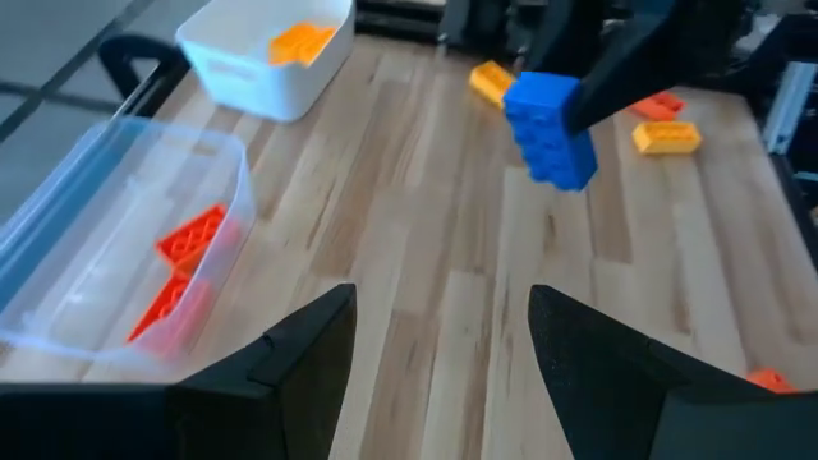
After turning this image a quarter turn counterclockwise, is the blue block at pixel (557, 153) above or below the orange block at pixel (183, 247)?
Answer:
above
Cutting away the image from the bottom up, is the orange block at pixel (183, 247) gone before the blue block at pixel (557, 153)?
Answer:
yes
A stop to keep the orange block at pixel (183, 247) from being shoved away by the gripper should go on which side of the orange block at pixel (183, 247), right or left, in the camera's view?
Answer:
left
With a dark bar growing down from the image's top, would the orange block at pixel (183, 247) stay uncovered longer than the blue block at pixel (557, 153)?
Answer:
yes
